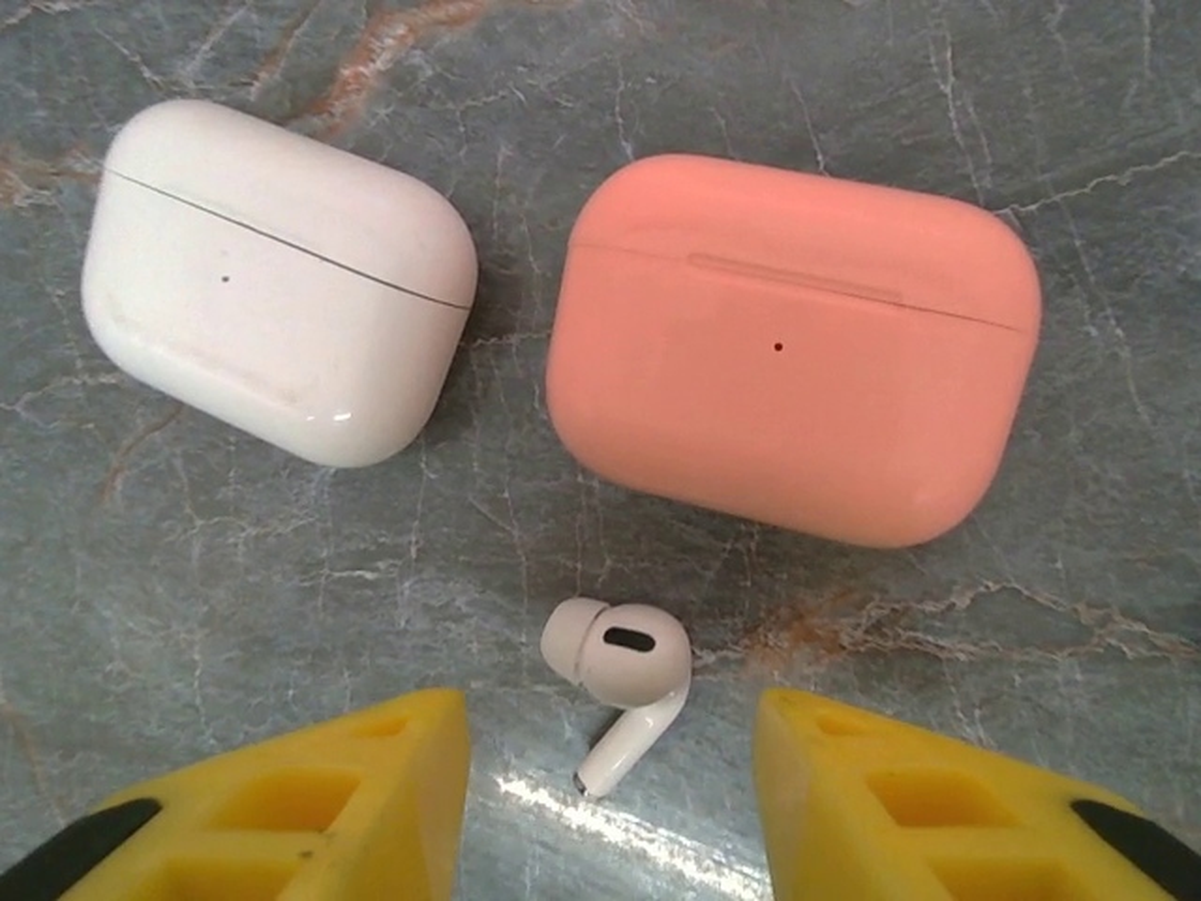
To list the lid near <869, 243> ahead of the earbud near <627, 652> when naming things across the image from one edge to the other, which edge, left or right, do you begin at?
Right.
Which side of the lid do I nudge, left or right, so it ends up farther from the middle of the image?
Left.
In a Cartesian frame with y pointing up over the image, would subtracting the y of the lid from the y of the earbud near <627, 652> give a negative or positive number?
Negative.
